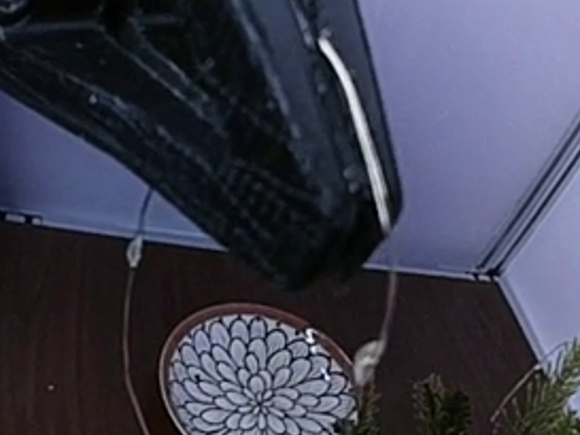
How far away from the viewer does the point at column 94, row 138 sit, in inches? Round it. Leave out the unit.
4

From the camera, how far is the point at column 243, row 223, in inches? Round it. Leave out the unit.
3

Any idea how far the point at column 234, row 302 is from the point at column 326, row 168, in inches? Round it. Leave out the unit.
28

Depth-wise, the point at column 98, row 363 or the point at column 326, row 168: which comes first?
point at column 326, row 168

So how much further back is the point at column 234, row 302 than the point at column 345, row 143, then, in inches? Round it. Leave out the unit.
28

